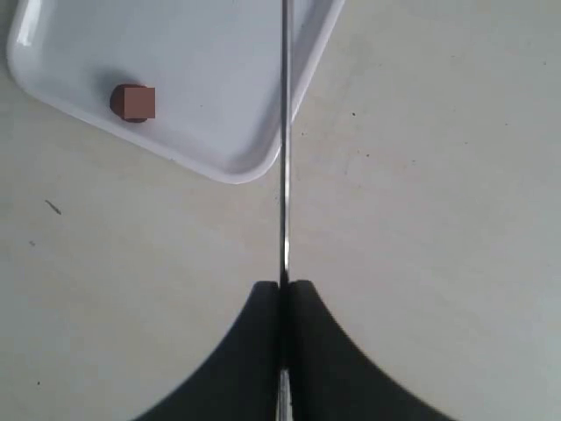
Question: Give me the range from the camera to the surface at (x=137, y=17). A rough figure will do.
Answer: 28 cm

Question: How far do you reckon the surface at (x=402, y=352) is from the surface at (x=430, y=239)? A rough figure will do.
Answer: 8 cm

Question: The surface at (x=49, y=310) is how far from the camera? A rough figure will do.
Answer: 32 cm

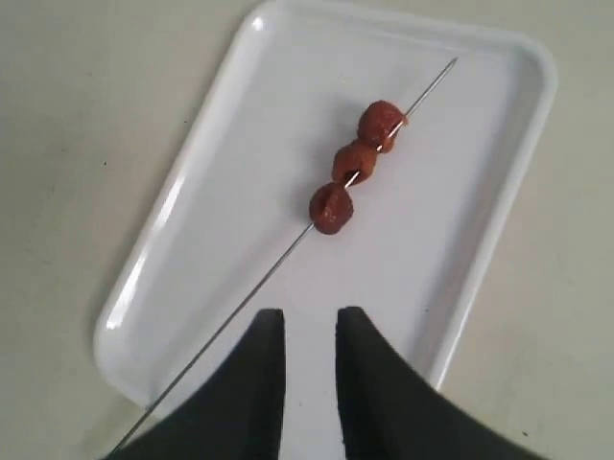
Question: Give me the range from the camera to the surface at (x=531, y=400). A rough figure will do.
Answer: 21 cm

Question: How far do you reckon the surface at (x=531, y=400) is from the surface at (x=248, y=359)? A rough figure will do.
Answer: 18 cm

Question: The surface at (x=379, y=104) is how far from the camera? A rough figure will do.
Answer: 25 cm

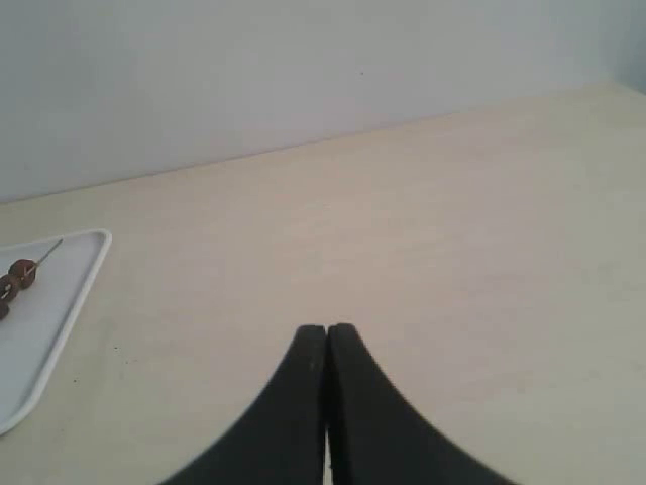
Question: Give me the range from the camera to the surface at (x=544, y=398). A rough figure will do.
Answer: 30 cm

Question: How far do you reckon the surface at (x=476, y=84) is from the surface at (x=544, y=398)? A rough figure will do.
Answer: 44 cm

Question: The surface at (x=186, y=471) is how far from the camera? A rough figure will do.
Answer: 6 cm

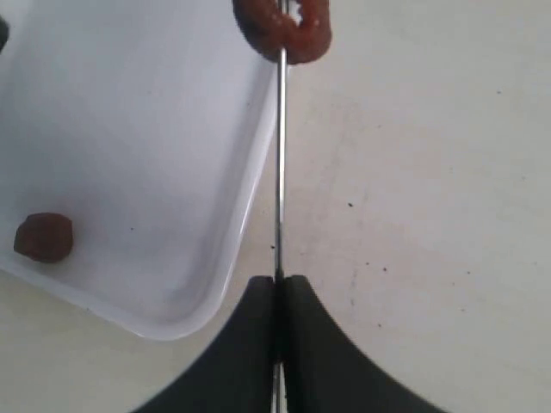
Question: Give me the range from the camera to the surface at (x=198, y=295). A rough figure will do.
Answer: 18 cm

Question: How far do you reckon the surface at (x=451, y=366) is from the surface at (x=486, y=188)? A rough figure will do.
Answer: 6 cm

Question: The surface at (x=312, y=177) is how far from the camera? A rough figure will do.
Answer: 17 cm

